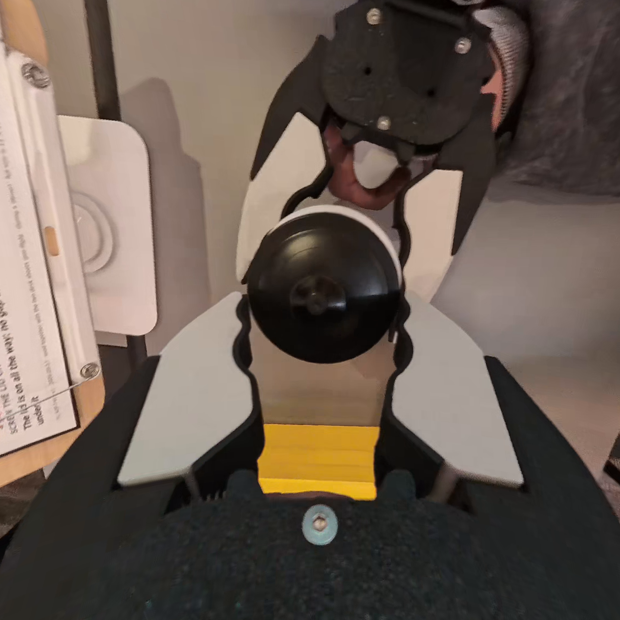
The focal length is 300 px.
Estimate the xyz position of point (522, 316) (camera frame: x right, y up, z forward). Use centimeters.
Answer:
(23.0, -0.8, 31.1)

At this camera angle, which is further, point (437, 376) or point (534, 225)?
point (534, 225)

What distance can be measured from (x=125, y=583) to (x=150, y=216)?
35.0 cm

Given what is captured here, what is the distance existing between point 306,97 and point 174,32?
9.42 inches

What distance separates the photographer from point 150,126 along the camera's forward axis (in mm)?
312

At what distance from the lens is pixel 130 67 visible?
0.984 feet

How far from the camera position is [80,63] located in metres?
0.305

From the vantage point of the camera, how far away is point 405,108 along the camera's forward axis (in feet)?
0.447

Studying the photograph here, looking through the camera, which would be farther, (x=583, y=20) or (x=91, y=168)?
(x=91, y=168)

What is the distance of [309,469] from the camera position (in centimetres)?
29.4

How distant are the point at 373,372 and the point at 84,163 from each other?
0.382m

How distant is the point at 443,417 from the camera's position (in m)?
0.069

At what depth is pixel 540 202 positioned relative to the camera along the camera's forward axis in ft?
0.920

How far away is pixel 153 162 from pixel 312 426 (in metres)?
0.344

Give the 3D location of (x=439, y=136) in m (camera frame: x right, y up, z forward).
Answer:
(0.060, 0.078, 0.136)

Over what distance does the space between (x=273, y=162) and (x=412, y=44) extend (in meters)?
0.079

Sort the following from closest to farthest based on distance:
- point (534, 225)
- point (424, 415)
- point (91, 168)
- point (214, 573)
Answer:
point (214, 573) < point (424, 415) < point (534, 225) < point (91, 168)

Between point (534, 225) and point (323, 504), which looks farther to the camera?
point (534, 225)

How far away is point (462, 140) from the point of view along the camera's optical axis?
0.138m

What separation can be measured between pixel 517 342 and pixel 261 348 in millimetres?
290

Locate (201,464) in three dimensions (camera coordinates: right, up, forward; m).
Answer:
(-0.022, -0.032, 0.062)

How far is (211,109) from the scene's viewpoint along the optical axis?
0.984 feet

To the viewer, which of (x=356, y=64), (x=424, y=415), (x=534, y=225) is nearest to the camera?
(x=424, y=415)
